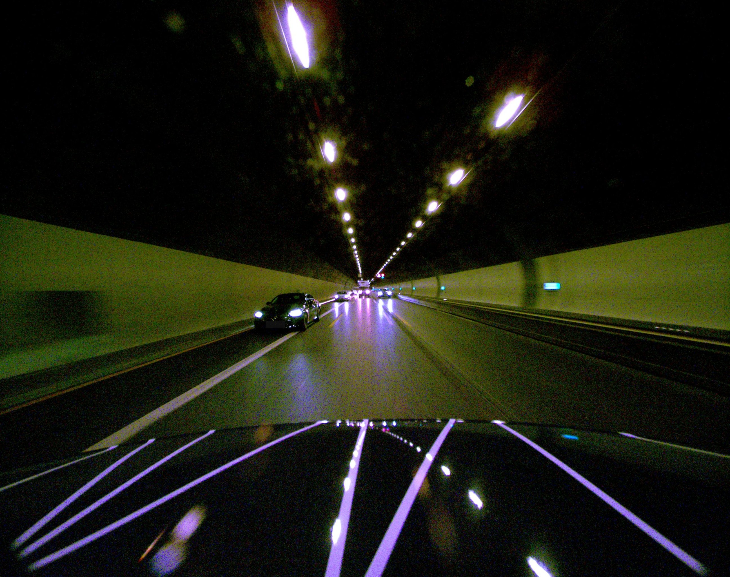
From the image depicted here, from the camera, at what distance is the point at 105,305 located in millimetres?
6623

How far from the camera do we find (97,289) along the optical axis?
6460 mm

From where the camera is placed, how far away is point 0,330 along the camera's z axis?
471cm

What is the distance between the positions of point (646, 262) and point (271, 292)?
62.2 feet

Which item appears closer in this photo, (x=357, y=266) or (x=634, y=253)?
(x=634, y=253)

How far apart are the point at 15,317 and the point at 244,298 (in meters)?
9.13

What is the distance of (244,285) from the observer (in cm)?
1412

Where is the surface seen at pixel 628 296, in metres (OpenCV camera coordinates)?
(10.06, 0.19, 9.85)

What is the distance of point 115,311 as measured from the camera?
6875mm

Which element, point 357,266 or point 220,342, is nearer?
point 220,342

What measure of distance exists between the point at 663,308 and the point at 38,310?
1712cm

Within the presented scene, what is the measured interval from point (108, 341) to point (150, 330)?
128cm

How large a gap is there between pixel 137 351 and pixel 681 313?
16.4m

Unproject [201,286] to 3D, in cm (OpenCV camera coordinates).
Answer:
(-676, -22, 1053)

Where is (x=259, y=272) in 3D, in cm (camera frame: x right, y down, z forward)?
(-661, -117, 1589)

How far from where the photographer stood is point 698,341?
6535 mm

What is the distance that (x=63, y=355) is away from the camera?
5.53 m

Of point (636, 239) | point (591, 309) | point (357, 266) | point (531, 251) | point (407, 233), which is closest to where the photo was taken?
point (636, 239)

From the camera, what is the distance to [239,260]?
42.8 ft

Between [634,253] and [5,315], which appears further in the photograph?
[634,253]

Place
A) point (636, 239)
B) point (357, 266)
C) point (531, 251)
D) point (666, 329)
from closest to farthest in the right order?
point (666, 329) < point (636, 239) < point (531, 251) < point (357, 266)

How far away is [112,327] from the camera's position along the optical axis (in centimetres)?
671

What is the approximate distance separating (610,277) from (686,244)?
2.84 metres
